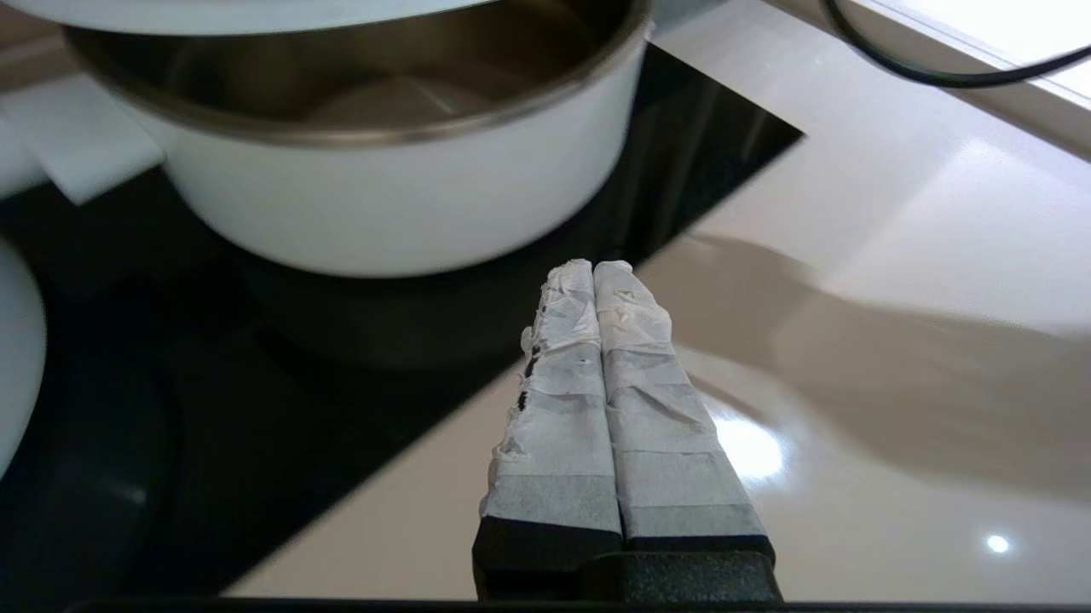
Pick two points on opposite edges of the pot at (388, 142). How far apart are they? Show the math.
Real size ≈ 30.4 cm
Opposite edges: (42, 164), (626, 127)
Apparent size = sqrt((626 - 42)^2 + (164 - 127)^2) = 585 px
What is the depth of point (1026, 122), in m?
0.442
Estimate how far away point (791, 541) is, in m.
0.264
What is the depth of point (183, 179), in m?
0.292
